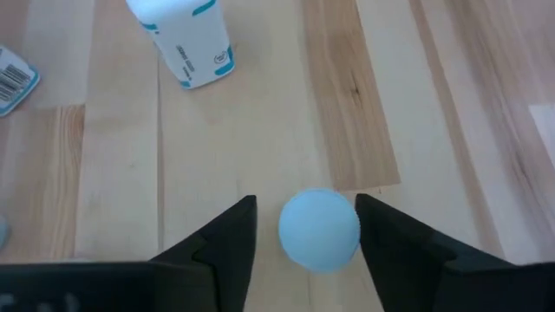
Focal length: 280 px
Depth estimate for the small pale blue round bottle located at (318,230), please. 8.7 centimeters
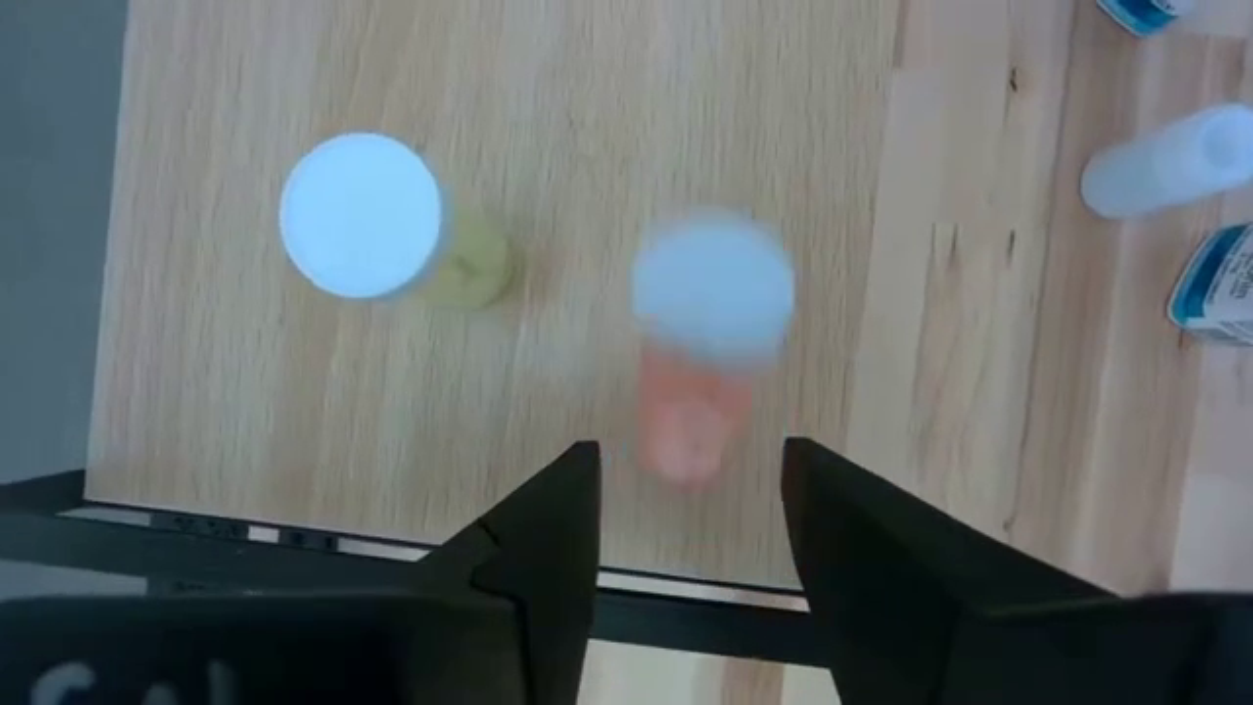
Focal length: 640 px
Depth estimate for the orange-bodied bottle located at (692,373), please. 15.9 centimeters
